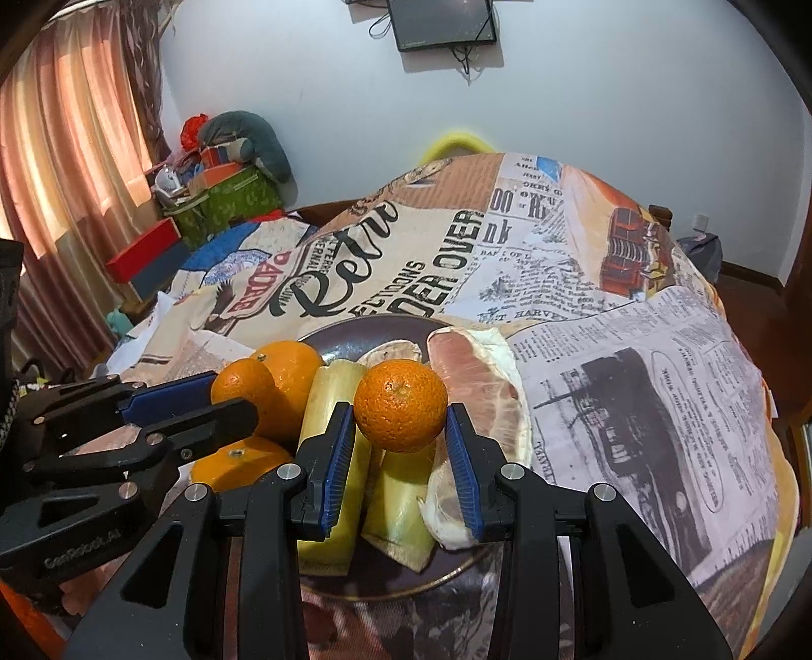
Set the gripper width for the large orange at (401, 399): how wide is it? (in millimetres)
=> 35
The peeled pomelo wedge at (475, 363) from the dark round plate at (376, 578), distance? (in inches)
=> 4.8
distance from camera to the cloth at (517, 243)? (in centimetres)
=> 36.3
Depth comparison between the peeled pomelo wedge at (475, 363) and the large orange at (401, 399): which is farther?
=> peeled pomelo wedge
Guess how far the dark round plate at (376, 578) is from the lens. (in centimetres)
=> 11.8
